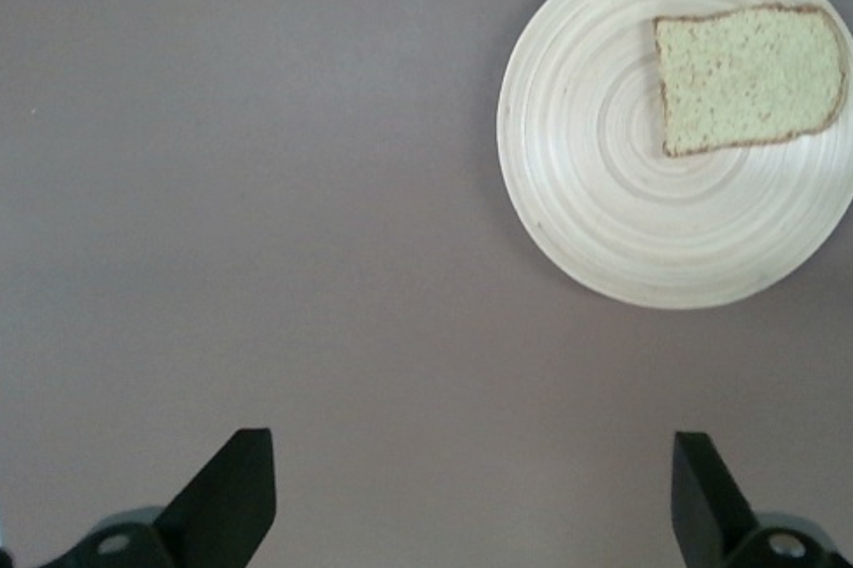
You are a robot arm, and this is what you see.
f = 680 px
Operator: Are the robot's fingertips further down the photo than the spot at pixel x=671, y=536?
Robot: No.
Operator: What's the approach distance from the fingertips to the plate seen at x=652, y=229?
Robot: About 42.8 cm.
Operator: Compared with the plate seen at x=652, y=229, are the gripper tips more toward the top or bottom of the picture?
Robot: Bottom.
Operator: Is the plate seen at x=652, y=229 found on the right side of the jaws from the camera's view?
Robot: yes
